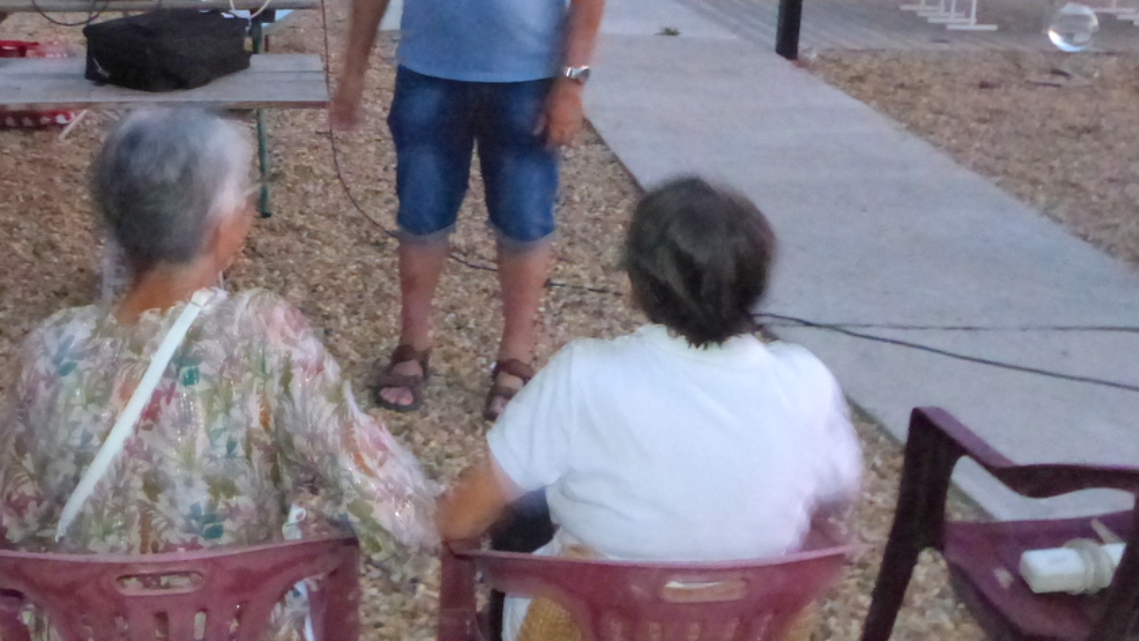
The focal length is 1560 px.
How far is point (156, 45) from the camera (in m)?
3.53
